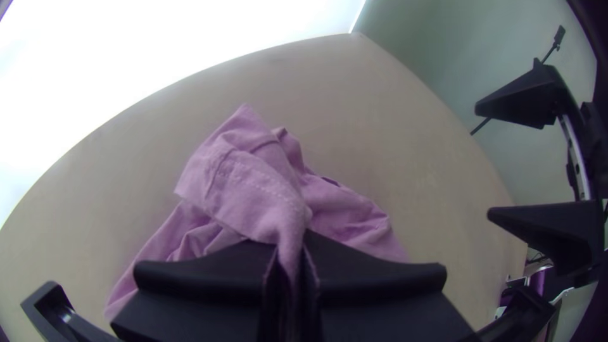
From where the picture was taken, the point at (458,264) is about 8.9 in away.
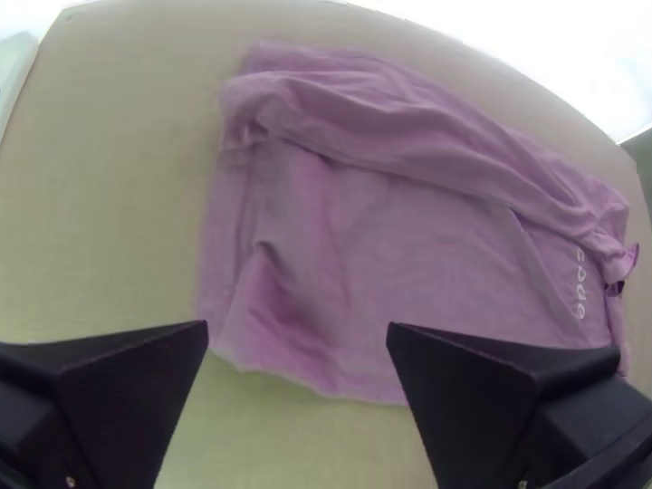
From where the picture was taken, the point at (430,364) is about 3.2 in away.
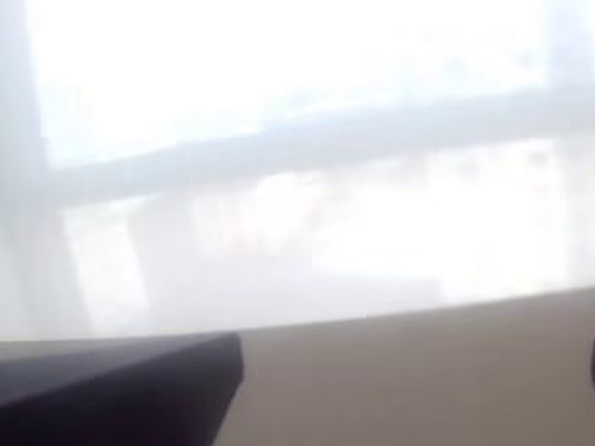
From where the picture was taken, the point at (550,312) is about 19.2 in away.
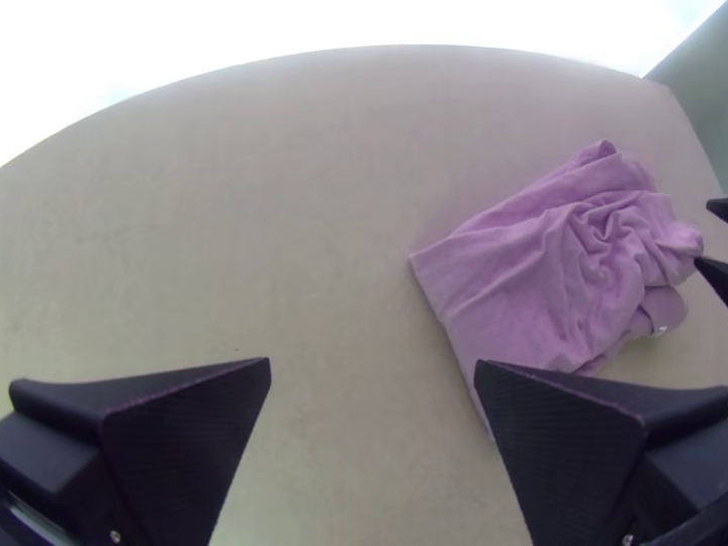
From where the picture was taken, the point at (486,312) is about 9.4 in away.
